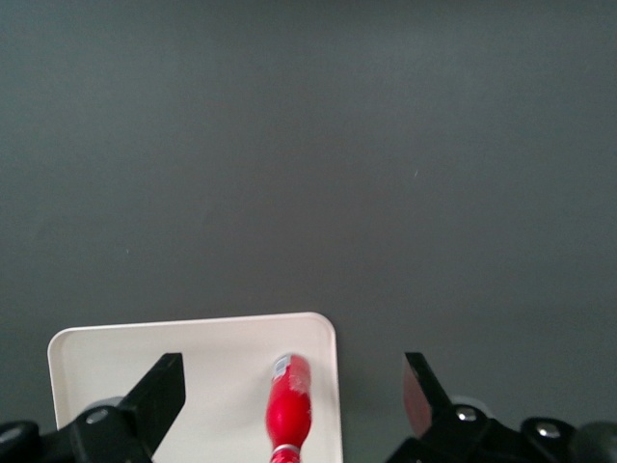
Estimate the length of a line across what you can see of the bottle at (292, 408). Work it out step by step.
Real span ≈ 4.6 cm
Opposite edges: (266, 408), (310, 408)
Span in the image = 310 - 266 = 44 px
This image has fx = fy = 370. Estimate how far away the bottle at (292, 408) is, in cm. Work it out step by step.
Distance = focal length · real span / span in the image = 370 · 4.6 / 44 = 38.7 cm
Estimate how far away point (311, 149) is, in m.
0.474
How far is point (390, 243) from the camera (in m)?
0.493
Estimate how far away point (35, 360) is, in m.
0.493
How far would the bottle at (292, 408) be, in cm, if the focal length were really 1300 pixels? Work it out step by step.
Distance = focal length · real span / span in the image = 1300 · 4.6 / 44 = 135.9 cm
